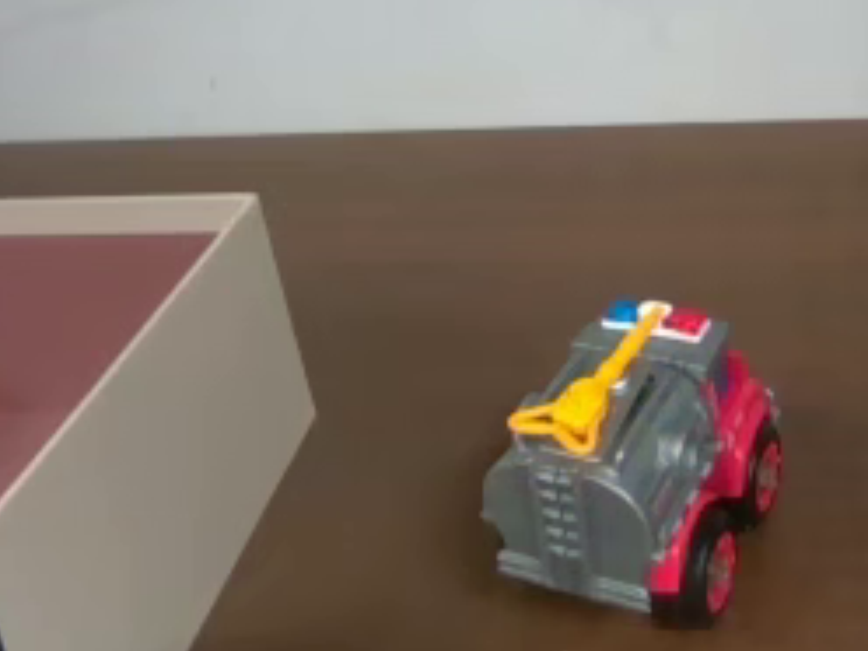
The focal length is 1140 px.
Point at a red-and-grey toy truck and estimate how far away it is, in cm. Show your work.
Pixel: (642, 467)
Edges: (594, 596), (689, 314)
Span in the image = √((689 - 594)² + (596 - 314)²) = 298 px
Physical span ≈ 8.3 cm
Distance from the camera = focal length · physical span / span in the image = 1140 · 8.3 / 298 = 31.8 cm
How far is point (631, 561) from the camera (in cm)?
29.9
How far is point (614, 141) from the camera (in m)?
0.620
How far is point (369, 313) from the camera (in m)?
0.483
